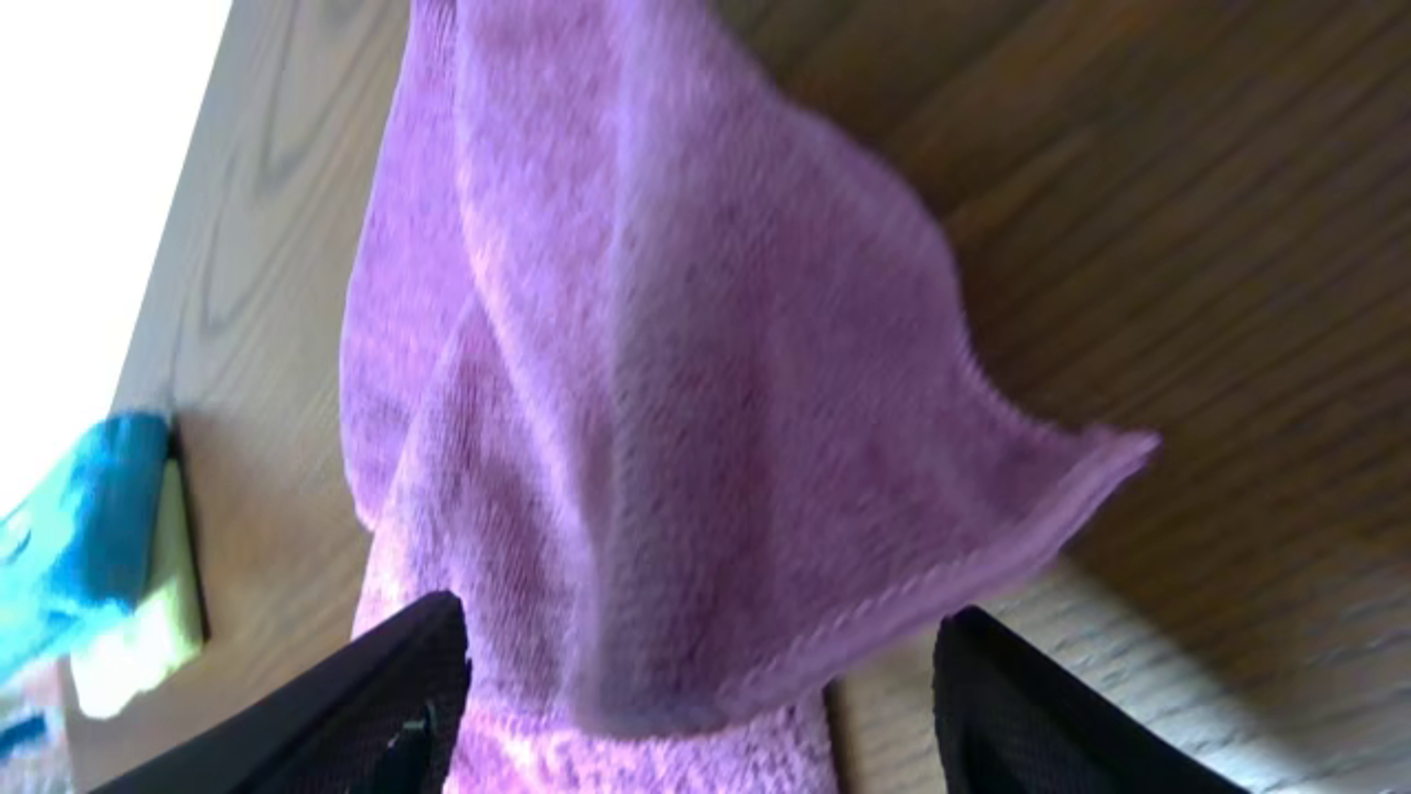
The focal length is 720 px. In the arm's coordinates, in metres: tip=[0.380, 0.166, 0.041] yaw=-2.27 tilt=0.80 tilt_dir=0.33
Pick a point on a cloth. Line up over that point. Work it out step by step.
Cloth: at (76, 532)
Going straight down, the gripper lands at: (714, 648)
Gap right in the image ~ -0.425 m
Gap up in the image ~ -0.052 m (measured in the arm's xy plane; from this camera angle, the point appears above the landing spot)
Image right, in the arm's axes = (cos(yaw), sin(yaw)) = (cos(-2.27), sin(-2.27)) = (-0.644, -0.765)
Image up, in the arm's axes = (-sin(yaw), cos(yaw)) = (0.765, -0.644)
Move = gap right * image right + gap up * image up = -0.425 * (-0.644, -0.765) + (-0.052) * (0.765, -0.644) = (0.234, 0.359) m
New position = tip + move = (0.380, 0.166) + (0.234, 0.359) = (0.614, 0.525) m
Distance to move = sqrt(0.234**2 + 0.359**2) = 0.429 m
Lined up to begin with (within 0.02 m)? 0.429 >= 0.02, so no
